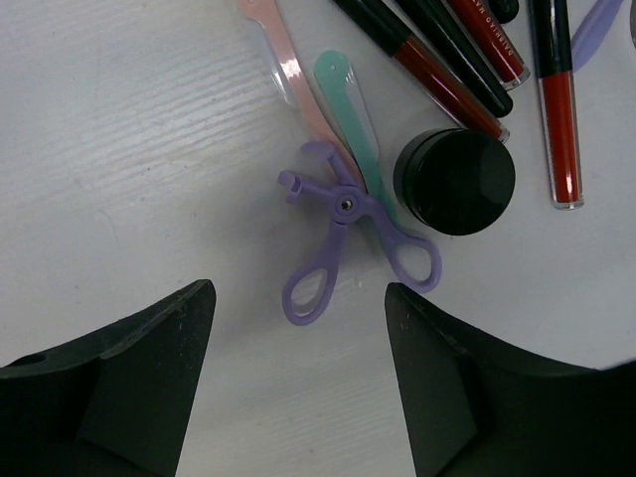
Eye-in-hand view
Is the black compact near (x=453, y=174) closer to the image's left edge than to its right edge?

no

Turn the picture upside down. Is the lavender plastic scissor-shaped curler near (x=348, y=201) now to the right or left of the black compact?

right

